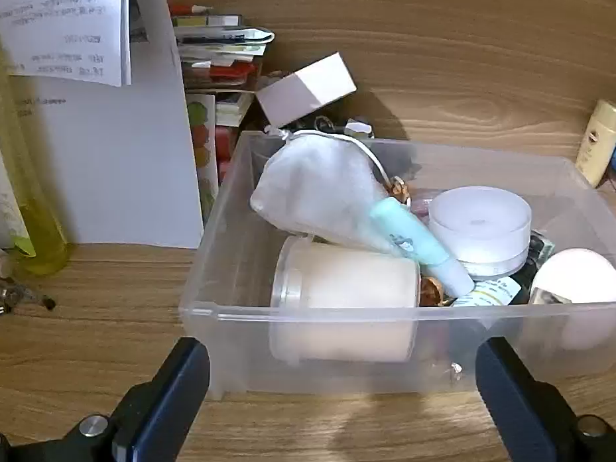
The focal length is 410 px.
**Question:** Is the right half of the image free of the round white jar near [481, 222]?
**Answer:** no

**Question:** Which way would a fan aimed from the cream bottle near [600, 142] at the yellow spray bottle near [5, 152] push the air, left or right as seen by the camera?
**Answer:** left

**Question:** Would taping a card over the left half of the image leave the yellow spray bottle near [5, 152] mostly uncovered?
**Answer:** no

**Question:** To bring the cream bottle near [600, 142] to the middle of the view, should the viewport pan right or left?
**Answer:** right

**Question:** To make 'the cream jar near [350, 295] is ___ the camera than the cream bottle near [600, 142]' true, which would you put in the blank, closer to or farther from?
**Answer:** closer to

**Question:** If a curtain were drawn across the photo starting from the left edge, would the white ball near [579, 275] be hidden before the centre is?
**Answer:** no

